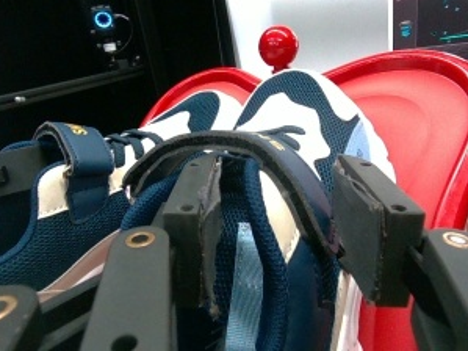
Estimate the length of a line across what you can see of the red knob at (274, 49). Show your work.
Actual span ≈ 2.8 cm
Edges: (262, 56), (296, 39)
Span in the image = √((296 - 262)² + (56 - 39)²) = 38 px
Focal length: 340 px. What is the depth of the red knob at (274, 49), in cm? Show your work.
Depth = focal length · actual span / span in the image = 340 · 2.8 / 38 = 25.1 cm
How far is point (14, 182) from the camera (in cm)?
18.9
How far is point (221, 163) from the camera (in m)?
0.097
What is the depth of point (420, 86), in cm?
22.0
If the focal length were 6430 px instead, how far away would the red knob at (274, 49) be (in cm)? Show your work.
Depth = focal length · actual span / span in the image = 6430 · 2.8 / 38 = 473.8 cm
